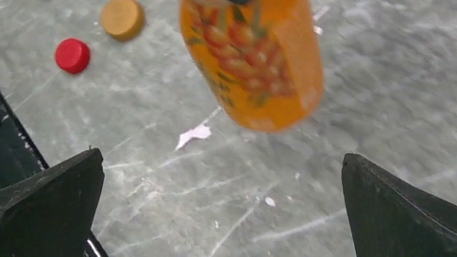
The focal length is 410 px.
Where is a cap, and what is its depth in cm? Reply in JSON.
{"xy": [71, 50], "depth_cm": 37.9}
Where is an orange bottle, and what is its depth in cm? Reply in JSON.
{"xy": [252, 41], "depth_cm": 17.3}
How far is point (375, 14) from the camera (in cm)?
32.6
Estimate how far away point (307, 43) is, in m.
0.192
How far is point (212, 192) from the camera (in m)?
0.330
